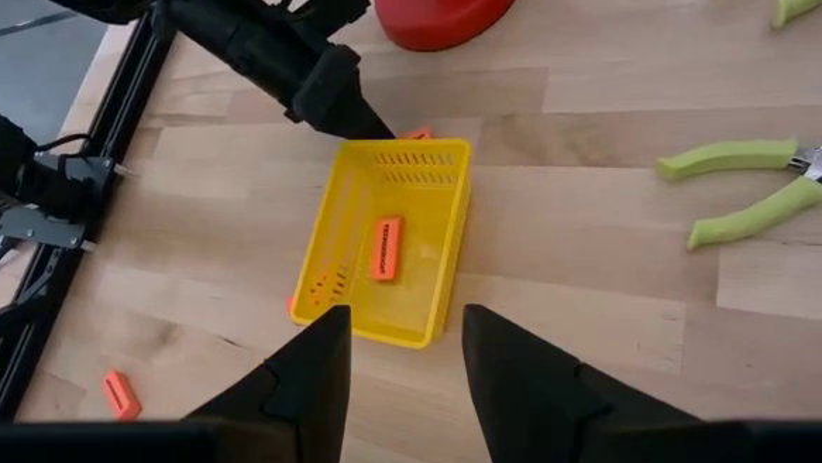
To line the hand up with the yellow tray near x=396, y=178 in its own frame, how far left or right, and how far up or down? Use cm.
1.3 centimetres right, 2.7 centimetres down
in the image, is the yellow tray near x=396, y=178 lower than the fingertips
no
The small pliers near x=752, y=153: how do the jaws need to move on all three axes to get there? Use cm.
22.9 centimetres right, 1.1 centimetres up, 19.2 centimetres forward
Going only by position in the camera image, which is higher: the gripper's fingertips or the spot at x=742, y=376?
the gripper's fingertips
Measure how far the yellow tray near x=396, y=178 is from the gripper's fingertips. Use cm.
29.5 centimetres
